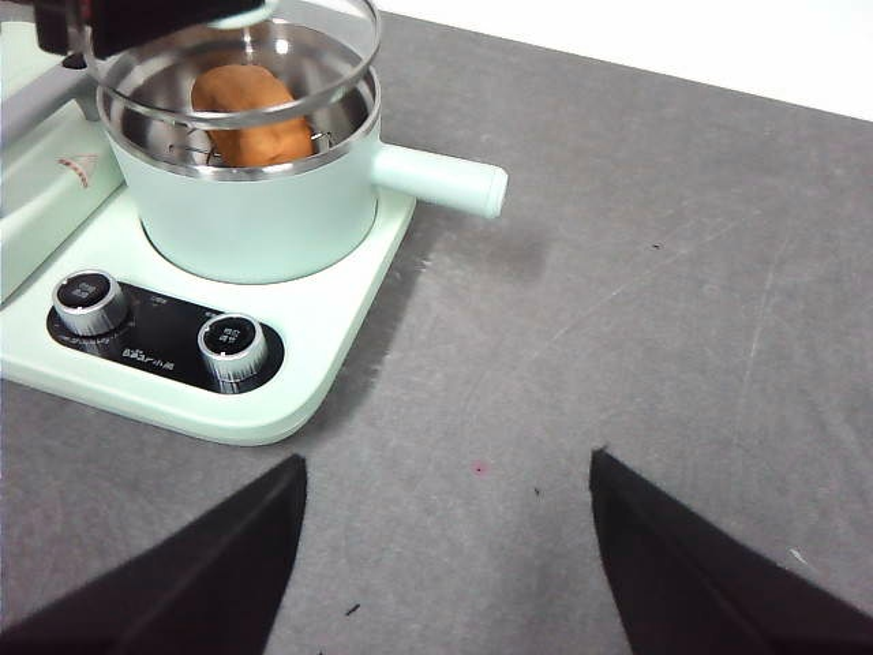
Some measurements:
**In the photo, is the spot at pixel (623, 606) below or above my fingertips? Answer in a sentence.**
In the photo, the spot at pixel (623, 606) is below the fingertips.

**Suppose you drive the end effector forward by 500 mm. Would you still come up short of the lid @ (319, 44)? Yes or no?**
no

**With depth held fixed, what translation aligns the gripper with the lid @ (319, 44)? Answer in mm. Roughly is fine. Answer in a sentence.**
The in-plane displacement between the gripper axis and the lid @ (319, 44) amounts to 81 mm left and 97 mm up.

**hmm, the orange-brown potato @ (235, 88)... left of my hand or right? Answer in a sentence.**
To reach the orange-brown potato @ (235, 88), the hand has to go left.

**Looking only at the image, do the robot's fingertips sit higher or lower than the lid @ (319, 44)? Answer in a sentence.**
The robot's fingertips are lower in the image.

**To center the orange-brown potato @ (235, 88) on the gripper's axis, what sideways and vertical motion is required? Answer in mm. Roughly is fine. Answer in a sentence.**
To line the gripper up with the orange-brown potato @ (235, 88) in its own frame, it should move 124 mm left and 71 mm up.

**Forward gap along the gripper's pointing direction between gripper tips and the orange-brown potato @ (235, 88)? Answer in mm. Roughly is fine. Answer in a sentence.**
Only counting the approach direction, the orange-brown potato @ (235, 88) is forward of the fingertip plane by 281 mm.

